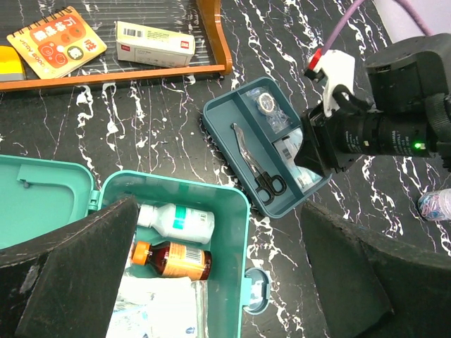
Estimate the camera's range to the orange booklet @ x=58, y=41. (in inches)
approx. 15.7in
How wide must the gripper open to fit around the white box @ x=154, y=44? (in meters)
approx. 0.055m
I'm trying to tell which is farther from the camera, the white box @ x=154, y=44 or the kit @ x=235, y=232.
the white box
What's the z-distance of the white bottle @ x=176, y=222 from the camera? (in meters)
approx. 0.356m
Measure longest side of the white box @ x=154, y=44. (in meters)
approx. 0.111m
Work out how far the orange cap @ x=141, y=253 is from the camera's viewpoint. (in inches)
approx. 13.5in
